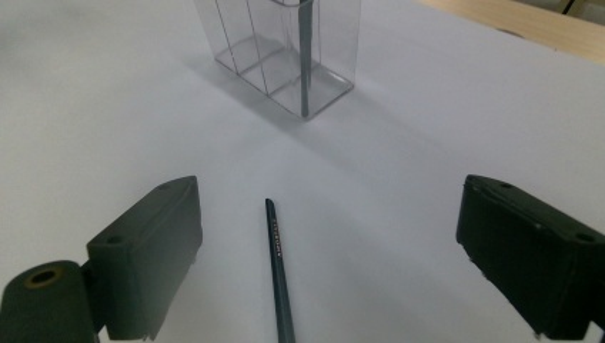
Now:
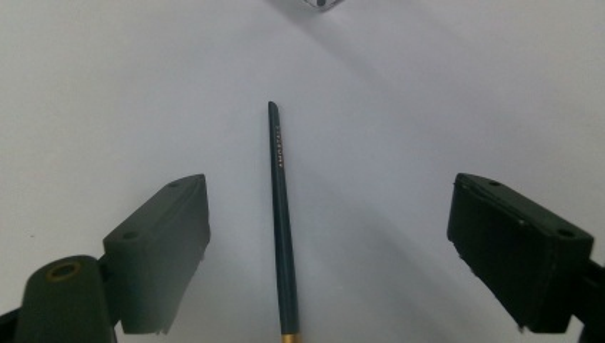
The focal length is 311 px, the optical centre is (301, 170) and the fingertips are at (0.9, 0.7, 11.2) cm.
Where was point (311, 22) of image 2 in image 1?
[297, 129]
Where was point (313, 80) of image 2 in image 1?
[302, 178]
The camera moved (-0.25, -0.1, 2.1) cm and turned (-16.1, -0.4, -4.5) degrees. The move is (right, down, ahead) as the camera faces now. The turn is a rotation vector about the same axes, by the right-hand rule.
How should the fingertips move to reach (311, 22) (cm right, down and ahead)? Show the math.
In image 1: (297, 129)
Lens distortion: small, but the parallax is too slight for a reliable depth
Estimated depth ≈ 18.6 cm
Right of the camera = (x − centre x) × depth / focal length = (311 − 301) × 18.6 / 311 = 0.6 cm
Down from the camera = (y − centre y) × depth / focal length = (22 − 170) × 18.6 / 311 = -8.9 cm
Offset = (right, down, depth) − fingertips = (0.6, -8.9, 18.6) − (0.9, 0.7, 11.2) = (-0.3, -9.6, 7.4) cm
Between the fingers? no
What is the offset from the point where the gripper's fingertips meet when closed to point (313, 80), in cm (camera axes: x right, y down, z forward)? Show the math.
In image 1: (302, 178)
Lens distortion: small
Corrected for the turn = (302, 178) rotated by (16.1, 0.4, 4.5) degrees = (307, 89)
Shift in y = 89 − 80 = 9 px, too small to triangulate
Estimated depth ≈ 17.1 cm
Right of the camera = (x − centre x) × depth / focal length = (313 − 301) × 17.1 / 311 = 0.7 cm
Down from the camera = (y − centre y) × depth / focal length = (80 − 170) × 17.1 / 311 = -4.9 cm
Offset = (right, down, depth) − fingertips = (0.7, -4.9, 17.1) − (0.9, 0.7, 11.2) = (-0.2, -5.6, 5.9) cm
Between the fingers? no
